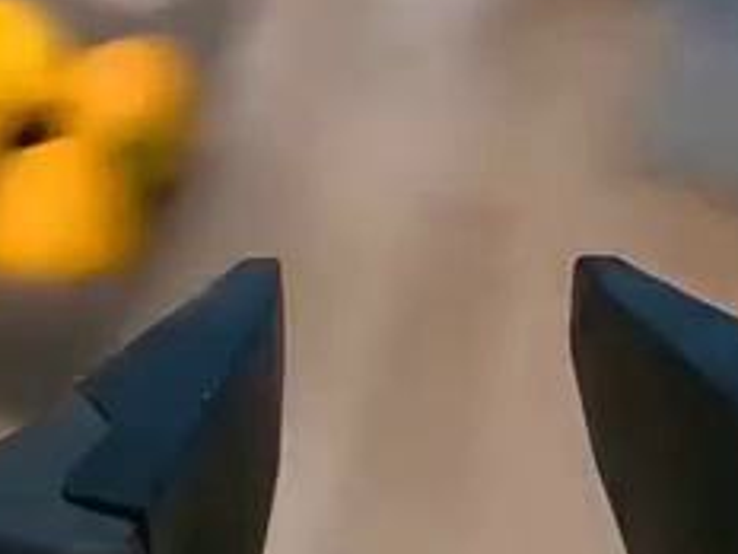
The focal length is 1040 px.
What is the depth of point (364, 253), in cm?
44.0
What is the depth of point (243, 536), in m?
0.083
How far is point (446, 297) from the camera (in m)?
0.431
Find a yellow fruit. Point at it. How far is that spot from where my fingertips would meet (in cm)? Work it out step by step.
Where the fingertips would meet: pixel (431, 325), depth ≈ 11.0 cm
Yellow fruit: pixel (132, 84), depth ≈ 40.5 cm
Ahead = object depth - fingertip depth = 40.5 - 11.0 = 29.5 cm
Right of the fingertips ≈ -9.0 cm
Down from the fingertips ≈ -4.3 cm
Straight-line distance = √(ahead² + right² + down²) = √(29.5² + (-9.0)² + (-4.3)²) = 31.1 cm
